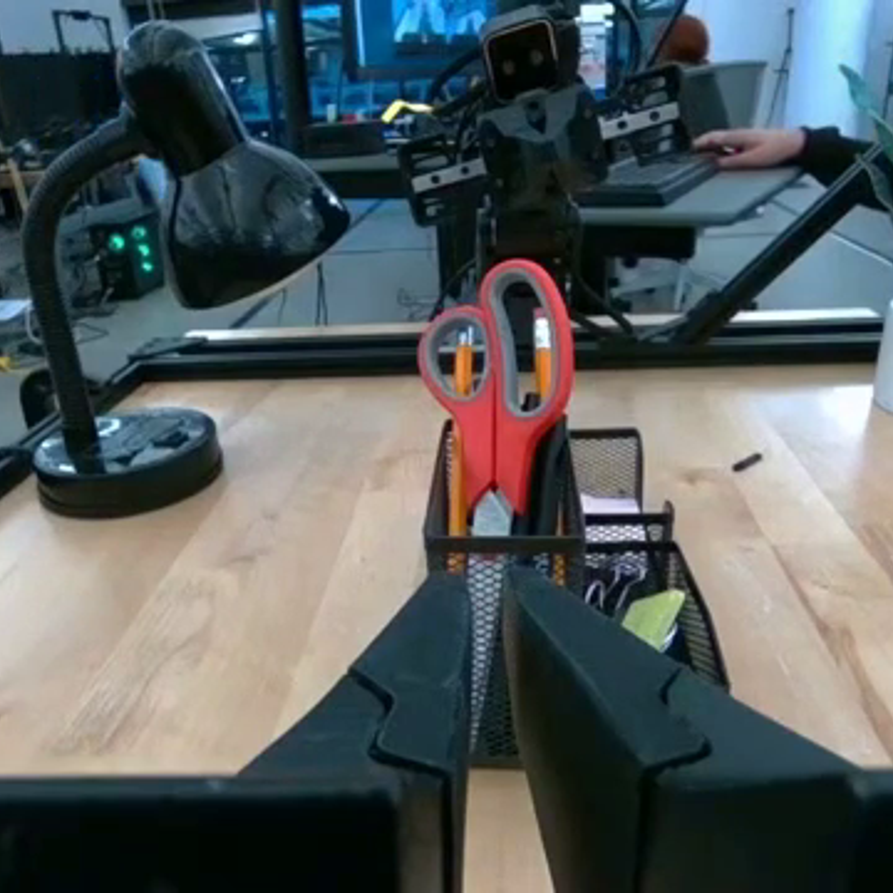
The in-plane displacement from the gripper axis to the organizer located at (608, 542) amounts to 8.2 centimetres to the right and 10.5 centimetres down.
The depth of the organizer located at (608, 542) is 36.3 centimetres.
